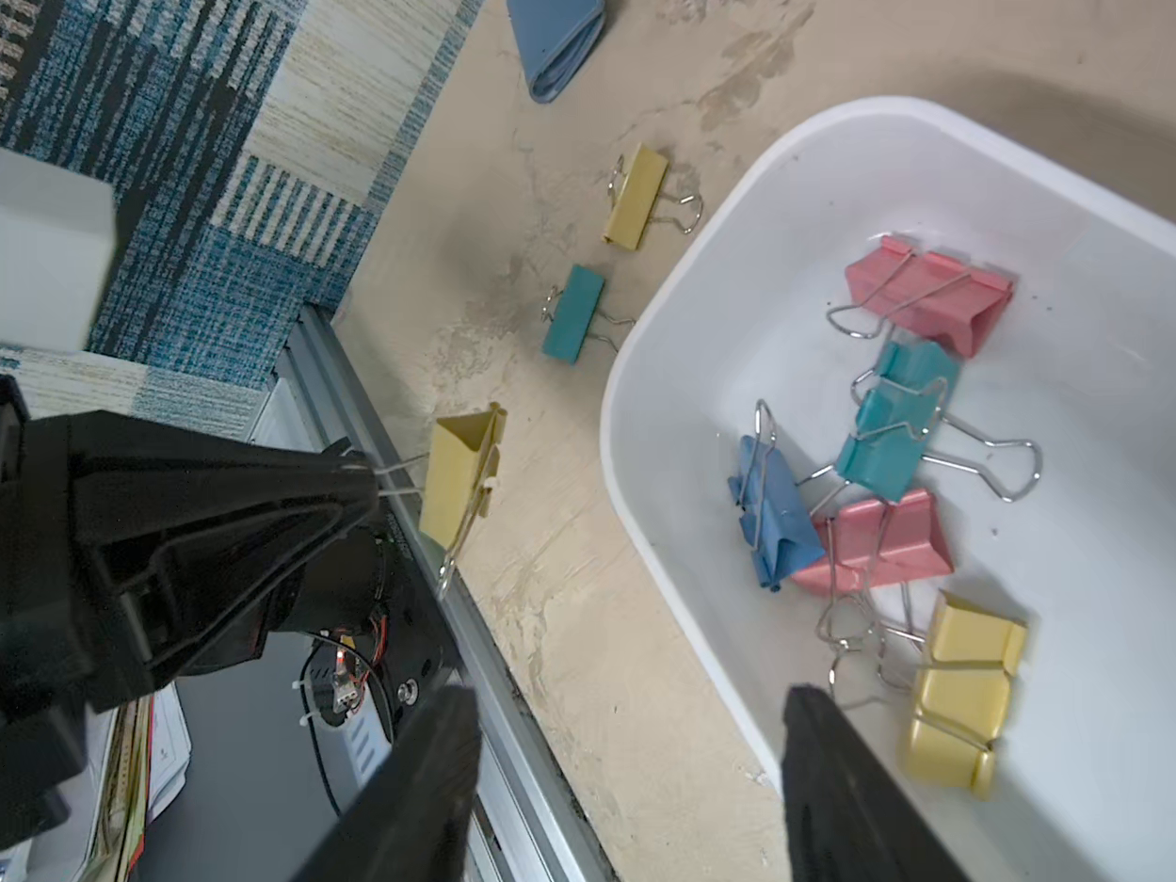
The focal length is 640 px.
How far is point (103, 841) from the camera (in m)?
0.56
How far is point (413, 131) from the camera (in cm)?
63.1
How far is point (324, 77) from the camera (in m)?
0.57
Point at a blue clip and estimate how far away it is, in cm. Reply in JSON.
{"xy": [918, 375], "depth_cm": 22.5}
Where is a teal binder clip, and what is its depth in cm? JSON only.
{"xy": [567, 308], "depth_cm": 36.1}
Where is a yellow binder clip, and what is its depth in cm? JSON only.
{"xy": [636, 182], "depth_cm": 34.9}
